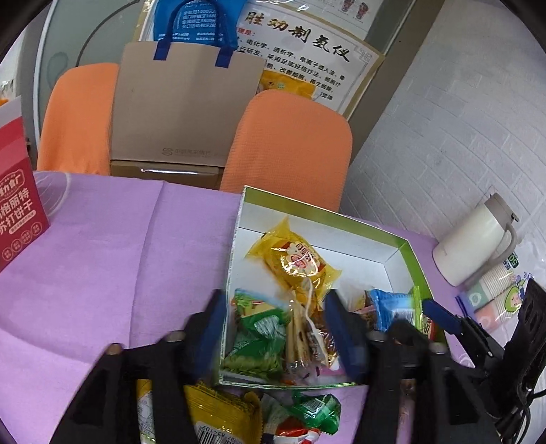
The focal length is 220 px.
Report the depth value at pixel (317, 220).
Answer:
Approximately 11.2 in.
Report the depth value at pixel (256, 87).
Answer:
Approximately 21.5 in.
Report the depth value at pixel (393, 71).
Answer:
Approximately 26.6 in.
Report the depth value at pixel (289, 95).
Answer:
Approximately 20.2 in.
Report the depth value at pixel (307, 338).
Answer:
Approximately 6.3 in.
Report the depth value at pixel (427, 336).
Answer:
Approximately 7.7 in.
